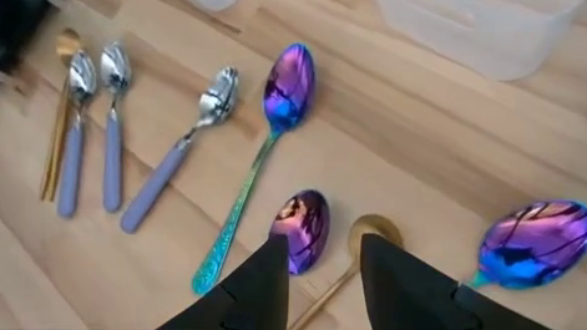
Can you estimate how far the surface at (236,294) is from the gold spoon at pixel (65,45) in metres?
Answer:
Just about 0.43 m.
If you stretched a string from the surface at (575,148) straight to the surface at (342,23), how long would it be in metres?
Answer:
About 0.19 m.
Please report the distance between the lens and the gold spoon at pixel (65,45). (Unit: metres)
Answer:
Its depth is about 0.41 m.
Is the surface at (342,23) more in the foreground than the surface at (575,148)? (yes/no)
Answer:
no
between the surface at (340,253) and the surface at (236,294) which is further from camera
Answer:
Farther: the surface at (340,253)
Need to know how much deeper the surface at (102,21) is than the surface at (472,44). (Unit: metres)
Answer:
0.14 m behind.
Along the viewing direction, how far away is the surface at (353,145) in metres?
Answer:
Somewhere near 0.30 m.
